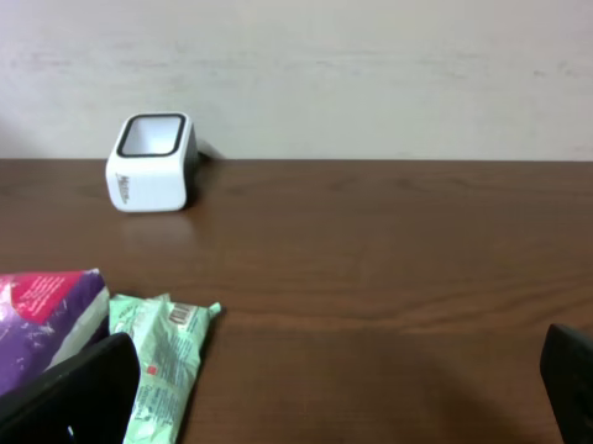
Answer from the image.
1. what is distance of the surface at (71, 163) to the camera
632 millimeters
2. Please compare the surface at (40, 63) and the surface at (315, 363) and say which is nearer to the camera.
the surface at (315, 363)
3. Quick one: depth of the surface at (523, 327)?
300 millimeters
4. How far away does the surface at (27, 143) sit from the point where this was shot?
642 millimeters
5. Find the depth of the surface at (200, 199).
513 millimeters
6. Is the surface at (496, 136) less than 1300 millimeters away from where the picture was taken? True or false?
true
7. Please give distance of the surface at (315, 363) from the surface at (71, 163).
527 millimeters
